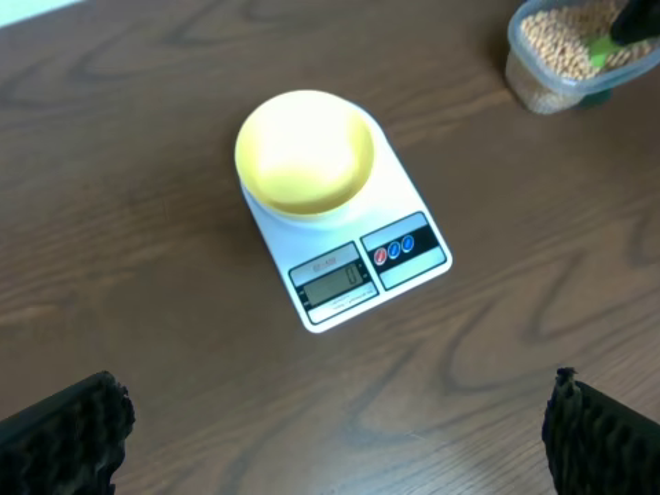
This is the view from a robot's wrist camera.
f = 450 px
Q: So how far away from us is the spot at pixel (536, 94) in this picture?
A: 46.3 centimeters.
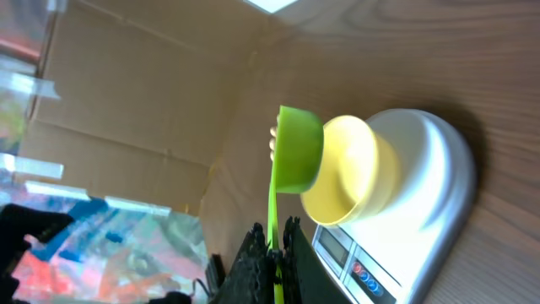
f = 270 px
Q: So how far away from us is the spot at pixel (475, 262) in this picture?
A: 22.5 centimeters.
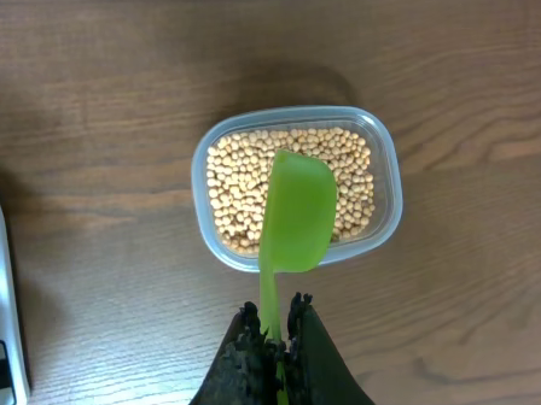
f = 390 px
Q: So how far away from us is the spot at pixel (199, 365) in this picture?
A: 34.2 centimeters.
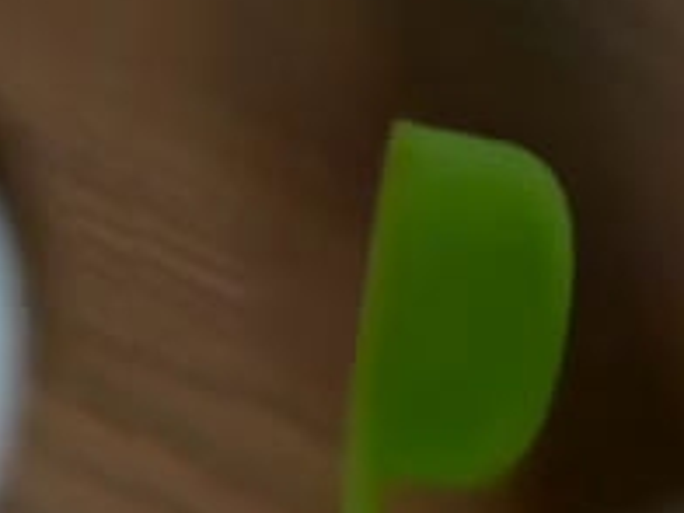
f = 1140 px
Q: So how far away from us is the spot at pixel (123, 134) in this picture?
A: 32.6 centimeters.
